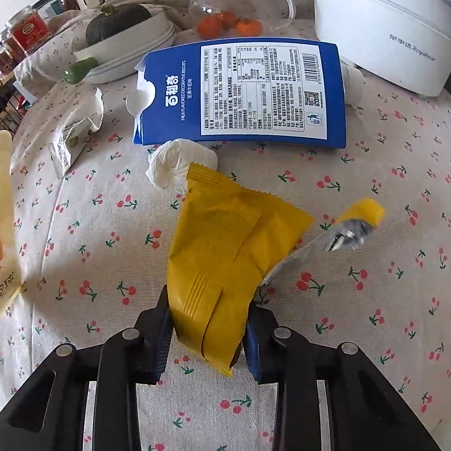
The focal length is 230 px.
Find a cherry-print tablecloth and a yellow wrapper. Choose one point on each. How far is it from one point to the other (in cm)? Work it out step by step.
Cherry-print tablecloth: pixel (389, 306), depth ≈ 10.5 cm
Yellow wrapper: pixel (224, 247), depth ≈ 10.0 cm
Difference across the image ≈ 11.8 cm
Depth difference = 10.5 - 10.0 = 0.5 cm
Total distance = √(difference across the image² + depth difference²) = √(11.8² + 0.5²) = 11.8 cm
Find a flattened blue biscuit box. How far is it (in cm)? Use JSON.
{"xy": [242, 93], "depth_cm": 13.8}
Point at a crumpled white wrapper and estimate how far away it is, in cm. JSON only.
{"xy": [77, 129], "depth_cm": 18.3}
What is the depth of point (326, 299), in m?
0.118
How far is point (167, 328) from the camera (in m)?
0.089
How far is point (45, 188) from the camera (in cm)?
20.0
